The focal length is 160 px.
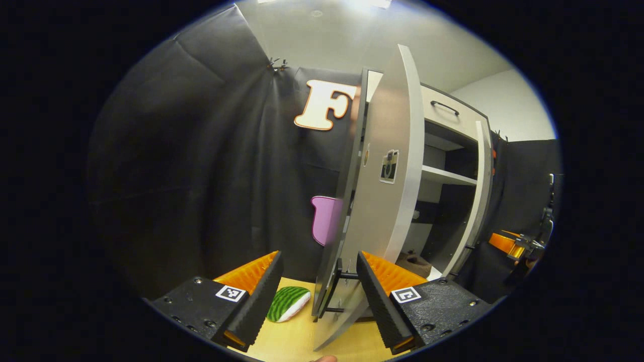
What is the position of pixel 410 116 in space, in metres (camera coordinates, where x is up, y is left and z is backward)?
(0.090, -0.104, -0.154)

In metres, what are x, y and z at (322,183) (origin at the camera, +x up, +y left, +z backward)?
(-0.002, -0.001, -0.737)

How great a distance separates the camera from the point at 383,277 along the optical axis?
0.301 feet

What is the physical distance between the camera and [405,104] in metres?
0.165

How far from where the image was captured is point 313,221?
2.419ft

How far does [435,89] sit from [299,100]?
2.033 ft

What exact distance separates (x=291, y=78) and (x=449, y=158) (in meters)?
0.926

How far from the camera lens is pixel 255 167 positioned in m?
0.689

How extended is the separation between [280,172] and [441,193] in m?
0.772

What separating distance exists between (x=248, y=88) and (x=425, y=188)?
0.907m

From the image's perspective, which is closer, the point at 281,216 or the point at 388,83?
the point at 388,83

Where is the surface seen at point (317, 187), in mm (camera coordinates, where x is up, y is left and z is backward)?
(-21, 19, -739)

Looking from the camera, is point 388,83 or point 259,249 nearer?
point 388,83

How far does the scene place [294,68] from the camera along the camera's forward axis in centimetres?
67.5

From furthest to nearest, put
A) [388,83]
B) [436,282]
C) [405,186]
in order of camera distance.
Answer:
1. [388,83]
2. [405,186]
3. [436,282]

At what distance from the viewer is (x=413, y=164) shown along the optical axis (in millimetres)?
156

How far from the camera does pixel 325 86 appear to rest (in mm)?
701

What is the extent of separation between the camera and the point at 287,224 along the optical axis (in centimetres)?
73.3

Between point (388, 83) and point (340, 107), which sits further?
point (340, 107)

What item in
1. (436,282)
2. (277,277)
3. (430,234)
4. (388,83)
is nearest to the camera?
(436,282)

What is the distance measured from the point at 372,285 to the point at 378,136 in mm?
286

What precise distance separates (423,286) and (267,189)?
2.402 ft

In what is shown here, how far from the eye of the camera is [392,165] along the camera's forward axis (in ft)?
0.659
